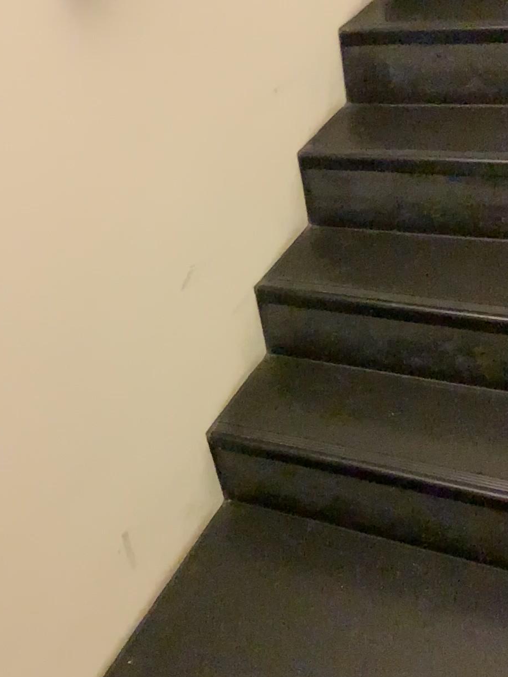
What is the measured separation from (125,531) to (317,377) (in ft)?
1.65

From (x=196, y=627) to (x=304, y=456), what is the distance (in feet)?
1.17

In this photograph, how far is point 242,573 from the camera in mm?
1629

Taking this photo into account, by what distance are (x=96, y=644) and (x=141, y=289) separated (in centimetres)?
59

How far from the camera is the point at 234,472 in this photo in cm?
171

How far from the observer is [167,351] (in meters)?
1.56

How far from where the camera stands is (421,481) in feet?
4.95

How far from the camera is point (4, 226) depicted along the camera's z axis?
1173mm

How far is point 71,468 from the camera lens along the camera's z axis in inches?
53.8

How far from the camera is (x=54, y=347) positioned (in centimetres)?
130

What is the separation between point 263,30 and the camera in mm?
1692

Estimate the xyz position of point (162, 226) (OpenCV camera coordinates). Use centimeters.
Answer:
(-15, -19, 149)

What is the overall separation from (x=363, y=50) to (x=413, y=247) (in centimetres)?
48

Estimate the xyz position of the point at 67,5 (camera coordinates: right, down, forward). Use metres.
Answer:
(-0.25, -0.45, 1.22)

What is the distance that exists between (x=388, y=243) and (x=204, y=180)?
1.51 feet

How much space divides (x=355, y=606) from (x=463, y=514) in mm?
245

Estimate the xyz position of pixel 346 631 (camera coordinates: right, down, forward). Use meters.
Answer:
(0.16, 0.49, 1.48)

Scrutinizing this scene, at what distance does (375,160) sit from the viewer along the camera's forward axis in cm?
184
